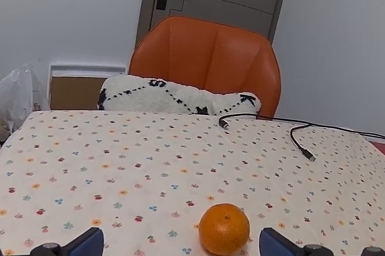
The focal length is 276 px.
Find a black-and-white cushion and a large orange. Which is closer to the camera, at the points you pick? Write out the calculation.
Black-and-white cushion: at (178, 99), depth ~ 78.6 cm
Large orange: at (224, 229), depth ~ 20.5 cm
Comparison: 20.5 < 78.6
Closer: large orange
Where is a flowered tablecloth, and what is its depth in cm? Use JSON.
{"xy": [149, 171], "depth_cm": 30.7}
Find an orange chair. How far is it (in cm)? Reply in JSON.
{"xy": [208, 68], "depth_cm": 87.8}
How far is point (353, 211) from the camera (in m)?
0.310
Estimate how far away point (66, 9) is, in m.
1.256
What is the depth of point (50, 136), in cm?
33.2
